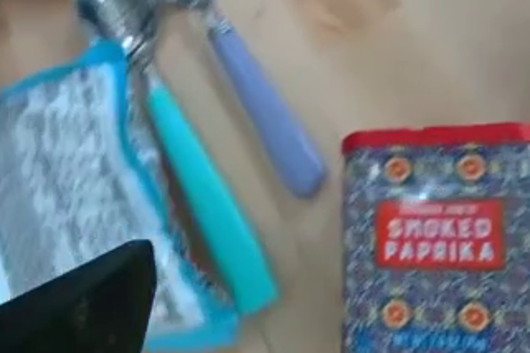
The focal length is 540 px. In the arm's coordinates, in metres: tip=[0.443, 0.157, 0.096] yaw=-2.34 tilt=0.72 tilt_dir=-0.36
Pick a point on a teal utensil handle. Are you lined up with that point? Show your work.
Teal utensil handle: pixel (223, 223)
Where the gripper would land if it went straight down: (408, 290)
Error right in the picture ≈ -0.078 m
Error up in the picture ≈ 0.030 m
Picture right, in the arm's axes = (cos(yaw), sin(yaw)) = (cos(-2.34), sin(-2.34)) = (-0.696, -0.718)
Picture up, in the arm's axes = (-sin(yaw), cos(yaw)) = (0.718, -0.696)
Move = error right * picture right + error up * picture up = -0.078 * (-0.696, -0.718) + 0.030 * (0.718, -0.696) = (0.076, 0.035) m
Goal = tip + move = (0.443, 0.157) + (0.076, 0.035) = (0.519, 0.192) m
Length of the move = sqrt(0.076^2 + 0.035^2) = 0.084 m
Lined up (within 0.02 m)? 0.084 >= 0.02, so no
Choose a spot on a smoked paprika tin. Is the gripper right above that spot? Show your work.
Smoked paprika tin: pixel (448, 319)
Where the gripper would land if it went straight down: (408, 290)
Error right in the picture ≈ 0.011 m
Error up in the picture ≈ -0.009 m
Picture right, in the arm's axes = (cos(yaw), sin(yaw)) = (cos(-2.34), sin(-2.34)) = (-0.696, -0.718)
Picture up, in the arm's axes = (-sin(yaw), cos(yaw)) = (0.718, -0.696)
Move = error right * picture right + error up * picture up = 0.011 * (-0.696, -0.718) + (-0.009) * (0.718, -0.696) = (-0.014, -0.002) m
Goal = tip + move = (0.443, 0.157) + (-0.014, -0.002) = (0.429, 0.155) m
Length of the move = sqrt((-0.014)^2 + (-0.002)^2) = 0.014 m
Lined up (within 0.02 m)? 0.014 < 0.02, so yes
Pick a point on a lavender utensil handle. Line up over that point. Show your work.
Lavender utensil handle: pixel (293, 154)
Where the gripper would land if it went straight down: (408, 290)
Error right in the picture ≈ -0.051 m
Error up in the picture ≈ 0.060 m
Picture right, in the arm's axes = (cos(yaw), sin(yaw)) = (cos(-2.34), sin(-2.34)) = (-0.696, -0.718)
Picture up, in the arm's axes = (-sin(yaw), cos(yaw)) = (0.718, -0.696)
Move = error right * picture right + error up * picture up = -0.051 * (-0.696, -0.718) + 0.060 * (0.718, -0.696) = (0.079, -0.005) m
Goal = tip + move = (0.443, 0.157) + (0.079, -0.005) = (0.522, 0.152) m
Length of the move = sqrt(0.079^2 + (-0.005)^2) = 0.079 m
Lined up before the move (within 0.02 m)? 0.079 >= 0.02, so no
